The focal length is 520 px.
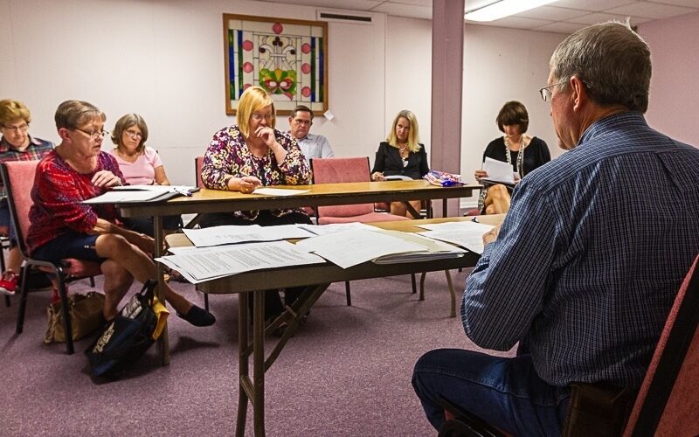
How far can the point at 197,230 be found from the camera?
1.49m

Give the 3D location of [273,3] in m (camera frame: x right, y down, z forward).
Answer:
(-0.82, -2.34, 5.63)

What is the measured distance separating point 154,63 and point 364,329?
13.1 ft

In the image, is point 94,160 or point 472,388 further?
point 94,160

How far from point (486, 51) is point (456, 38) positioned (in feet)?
10.2

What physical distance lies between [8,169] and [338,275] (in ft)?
7.19

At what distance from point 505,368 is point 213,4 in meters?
5.36

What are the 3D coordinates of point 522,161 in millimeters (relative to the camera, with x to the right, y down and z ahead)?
(1275, -423, 3834)

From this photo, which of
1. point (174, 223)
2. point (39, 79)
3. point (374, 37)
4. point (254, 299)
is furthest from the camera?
point (374, 37)

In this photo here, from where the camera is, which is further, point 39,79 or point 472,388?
point 39,79

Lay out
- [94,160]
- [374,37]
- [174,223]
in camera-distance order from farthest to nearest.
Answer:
[374,37]
[174,223]
[94,160]

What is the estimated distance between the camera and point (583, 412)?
79 cm

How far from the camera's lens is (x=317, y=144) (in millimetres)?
5109

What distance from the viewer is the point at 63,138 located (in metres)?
2.45

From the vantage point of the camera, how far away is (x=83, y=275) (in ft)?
7.97

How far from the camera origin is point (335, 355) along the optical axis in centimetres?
238

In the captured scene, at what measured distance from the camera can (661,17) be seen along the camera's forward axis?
264 inches

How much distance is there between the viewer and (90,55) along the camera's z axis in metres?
5.10

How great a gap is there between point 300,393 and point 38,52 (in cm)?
460

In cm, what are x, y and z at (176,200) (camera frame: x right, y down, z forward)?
(-72, -7, 217)

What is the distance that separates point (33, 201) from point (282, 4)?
4.01 m

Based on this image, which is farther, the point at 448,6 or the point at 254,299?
the point at 448,6

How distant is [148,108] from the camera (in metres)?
5.37
